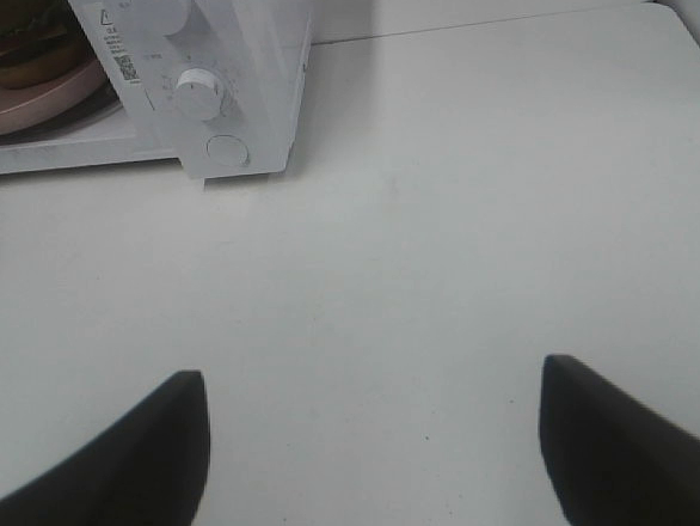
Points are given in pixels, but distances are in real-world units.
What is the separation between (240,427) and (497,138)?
340 millimetres

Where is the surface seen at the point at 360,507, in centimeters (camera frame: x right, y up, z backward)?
(0.6, -14.3, -35.7)

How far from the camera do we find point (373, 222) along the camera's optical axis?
50.3 centimetres

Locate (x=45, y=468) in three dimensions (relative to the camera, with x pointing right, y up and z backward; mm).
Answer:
(-199, -134, -404)

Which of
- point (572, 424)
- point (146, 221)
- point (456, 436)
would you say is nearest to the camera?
point (572, 424)

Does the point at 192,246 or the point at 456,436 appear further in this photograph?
the point at 192,246

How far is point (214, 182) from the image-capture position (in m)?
0.568

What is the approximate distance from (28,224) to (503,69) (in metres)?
0.489

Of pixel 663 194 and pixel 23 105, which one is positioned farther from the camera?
pixel 23 105

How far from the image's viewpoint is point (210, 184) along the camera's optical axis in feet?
1.857

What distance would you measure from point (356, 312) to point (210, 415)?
0.124 meters

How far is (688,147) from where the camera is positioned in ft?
1.665

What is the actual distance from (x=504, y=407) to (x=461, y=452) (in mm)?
41

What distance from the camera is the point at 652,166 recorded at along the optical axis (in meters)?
0.499

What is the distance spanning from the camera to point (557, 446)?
112 millimetres

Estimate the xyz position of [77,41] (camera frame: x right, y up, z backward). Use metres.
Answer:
(-0.269, 0.219, -0.595)

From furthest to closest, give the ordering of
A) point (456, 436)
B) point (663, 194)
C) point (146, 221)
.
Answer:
point (146, 221), point (663, 194), point (456, 436)

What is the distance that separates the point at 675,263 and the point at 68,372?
0.452m

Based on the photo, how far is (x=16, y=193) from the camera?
599 mm

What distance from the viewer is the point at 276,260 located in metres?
0.492

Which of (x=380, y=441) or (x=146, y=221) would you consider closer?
(x=380, y=441)

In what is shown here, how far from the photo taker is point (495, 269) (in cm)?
45.3

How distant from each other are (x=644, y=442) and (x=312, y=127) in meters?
0.545
